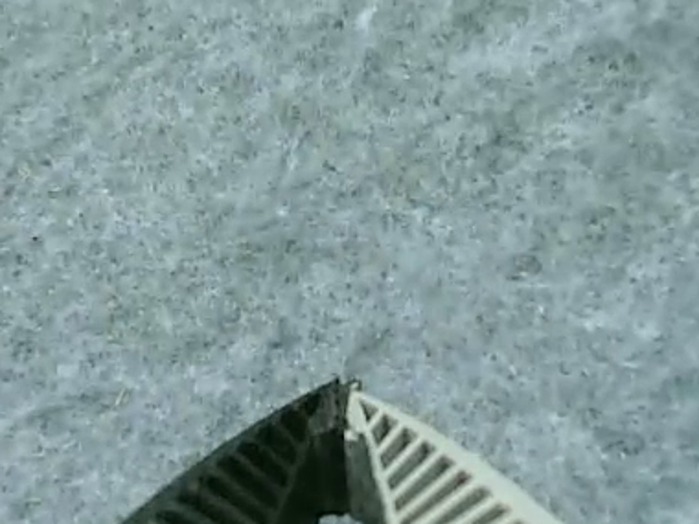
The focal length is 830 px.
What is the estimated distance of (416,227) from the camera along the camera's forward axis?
0.468 feet

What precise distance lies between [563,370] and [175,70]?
0.089 metres

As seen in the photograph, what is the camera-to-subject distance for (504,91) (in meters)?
0.142

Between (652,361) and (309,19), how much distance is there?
0.084 meters

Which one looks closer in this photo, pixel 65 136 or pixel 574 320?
pixel 574 320

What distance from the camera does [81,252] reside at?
158 millimetres

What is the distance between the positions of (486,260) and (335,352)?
0.030 metres

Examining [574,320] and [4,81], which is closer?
[574,320]

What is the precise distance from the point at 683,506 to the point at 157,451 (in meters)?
0.089

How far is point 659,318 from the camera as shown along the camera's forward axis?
5.17 inches

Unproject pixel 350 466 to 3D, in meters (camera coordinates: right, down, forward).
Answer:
(0.000, 0.030, 0.119)

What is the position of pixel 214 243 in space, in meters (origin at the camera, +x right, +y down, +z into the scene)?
(-0.025, -0.003, 0.151)

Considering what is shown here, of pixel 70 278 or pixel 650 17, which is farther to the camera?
pixel 70 278

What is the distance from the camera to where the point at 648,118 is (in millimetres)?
136

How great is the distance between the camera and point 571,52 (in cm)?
14.0

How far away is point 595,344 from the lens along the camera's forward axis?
13.3 cm

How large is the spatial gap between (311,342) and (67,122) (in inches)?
2.56

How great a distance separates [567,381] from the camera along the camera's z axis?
13.4 cm

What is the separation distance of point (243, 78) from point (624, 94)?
0.067 meters

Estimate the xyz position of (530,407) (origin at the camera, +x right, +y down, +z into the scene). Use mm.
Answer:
(30, 24, 134)

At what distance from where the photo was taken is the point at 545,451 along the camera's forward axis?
133mm
